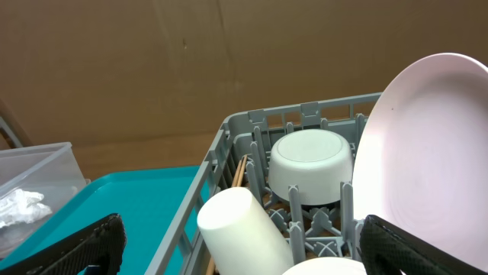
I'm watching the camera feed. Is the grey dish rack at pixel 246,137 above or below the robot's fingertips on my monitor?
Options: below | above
above
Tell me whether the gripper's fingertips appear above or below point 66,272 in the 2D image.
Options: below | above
above
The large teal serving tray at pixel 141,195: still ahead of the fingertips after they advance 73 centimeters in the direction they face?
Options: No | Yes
No
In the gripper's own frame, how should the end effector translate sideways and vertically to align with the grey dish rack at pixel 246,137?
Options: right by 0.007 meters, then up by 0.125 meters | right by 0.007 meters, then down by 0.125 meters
right by 0.007 meters, then down by 0.125 meters
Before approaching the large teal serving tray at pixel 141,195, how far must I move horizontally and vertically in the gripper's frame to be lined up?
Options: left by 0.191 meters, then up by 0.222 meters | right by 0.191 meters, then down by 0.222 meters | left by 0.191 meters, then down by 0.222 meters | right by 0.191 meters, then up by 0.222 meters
left by 0.191 meters, then down by 0.222 meters
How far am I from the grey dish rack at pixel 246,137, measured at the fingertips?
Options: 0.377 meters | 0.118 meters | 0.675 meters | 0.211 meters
0.377 meters
